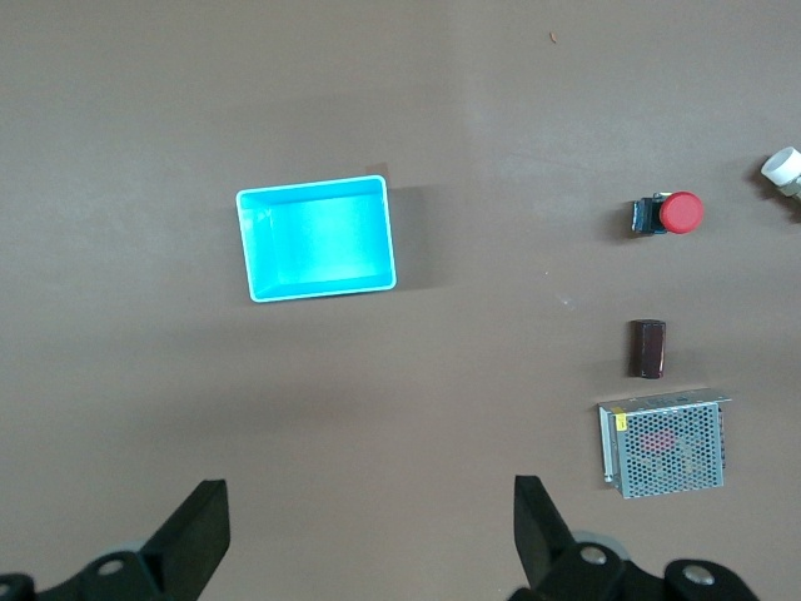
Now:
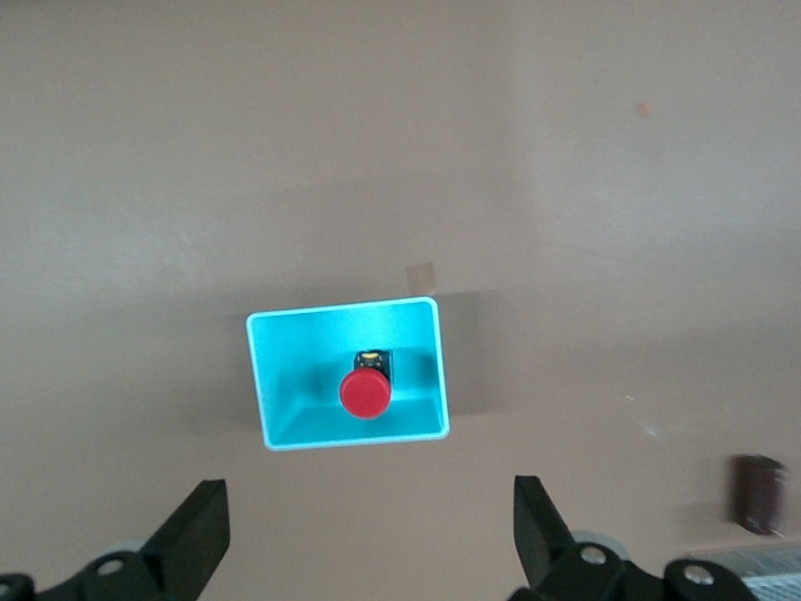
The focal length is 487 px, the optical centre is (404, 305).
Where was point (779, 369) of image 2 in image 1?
[663, 249]
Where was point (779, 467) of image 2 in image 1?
[665, 326]
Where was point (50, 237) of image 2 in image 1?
[71, 143]
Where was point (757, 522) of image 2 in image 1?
[648, 371]
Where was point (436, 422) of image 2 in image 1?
[386, 278]
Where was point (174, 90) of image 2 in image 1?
[175, 19]
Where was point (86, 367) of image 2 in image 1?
[101, 254]
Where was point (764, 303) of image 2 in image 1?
[650, 194]
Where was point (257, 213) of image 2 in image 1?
[243, 122]
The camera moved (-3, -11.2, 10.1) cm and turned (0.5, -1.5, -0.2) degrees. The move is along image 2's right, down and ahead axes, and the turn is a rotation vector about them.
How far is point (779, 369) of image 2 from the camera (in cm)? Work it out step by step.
Match in image 1: (663, 249)
Lens distortion: small
Corrected for the turn = (663, 249) rotated by (-0.5, 1.5, 0.2) degrees = (680, 253)
Parallax in y = 253 - 369 = -116 px
Pixels from centre = 253 - 305 = -52 px
Depth = (focal length * move down - pixels from centre * move ahead) / parallax = (487 * (-11.2) - (-52) * 10.1) / (-116) = (-5454.4 - (-525.2)) / (-116) = -4929.2 / (-116) = 42.5 cm
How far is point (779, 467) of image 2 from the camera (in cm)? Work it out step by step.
Match in image 1: (665, 326)
Lens distortion: small
Corrected for the turn = (665, 326) rotated by (-0.5, 1.5, 0.2) degrees = (682, 332)
Parallax in y = 332 - 467 = -135 px
Pixels from centre = 332 - 305 = 27 px
Depth = (focal length * move down - pixels from centre * move ahead) / parallax = (487 * (-11.2) - 27 * 10.1) / (-135) = (-5454.4 - 272.7) / (-135) = -5727.1 / (-135) = 42.4 cm
